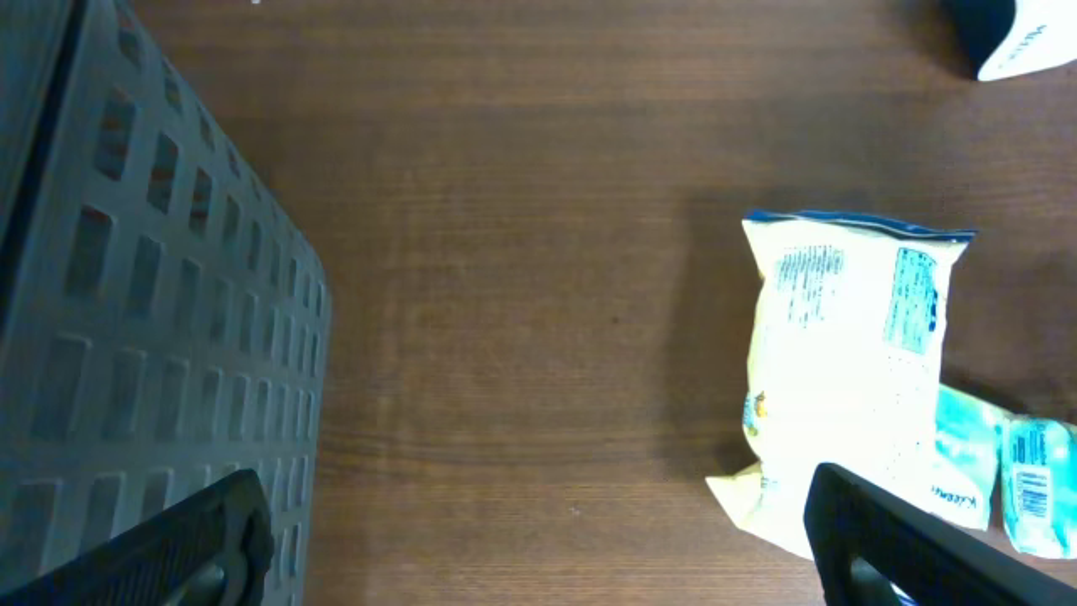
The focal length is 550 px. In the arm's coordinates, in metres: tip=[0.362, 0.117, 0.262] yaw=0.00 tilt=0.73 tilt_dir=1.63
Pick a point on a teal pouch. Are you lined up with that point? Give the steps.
Teal pouch: at (1037, 438)
Going straight down, the gripper lands at: (559, 467)
Offset right in the image ≈ 0.274 m
Offset up in the image ≈ 0.020 m
Image right, in the arm's axes = (cos(yaw), sin(yaw)) = (cos(0.00), sin(0.00)) = (1.000, 0.000)
Image up, in the arm's axes = (-sin(yaw), cos(yaw)) = (0.000, 1.000)
Move = offset right × image right + offset up × image up = 0.274 × (1.000, 0.000) + 0.020 × (0.000, 1.000) = (0.274, 0.020) m
New position = tip + move = (0.362, 0.117) + (0.274, 0.020) = (0.636, 0.137) m
Distance to move = √(0.274² + 0.020²) = 0.275 m
Lined up (within 0.02 m)? 0.275 ≥ 0.02, so no
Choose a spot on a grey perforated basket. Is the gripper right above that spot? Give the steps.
Grey perforated basket: at (165, 295)
Going straight down, the gripper lands at: (559, 467)
Offset right in the image ≈ -0.130 m
Offset up in the image ≈ 0.057 m
Image right, in the arm's axes = (cos(yaw), sin(yaw)) = (cos(0.00), sin(0.00)) = (1.000, 0.000)
Image up, in the arm's axes = (-sin(yaw), cos(yaw)) = (0.000, 1.000)
Move = offset right × image right + offset up × image up = -0.130 × (1.000, 0.000) + 0.057 × (0.000, 1.000) = (-0.130, 0.057) m
New position = tip + move = (0.362, 0.117) + (-0.130, 0.057) = (0.232, 0.174) m
Distance to move = √((-0.130)² + 0.057²) = 0.142 m
Lined up (within 0.02 m)? 0.142 ≥ 0.02, so no
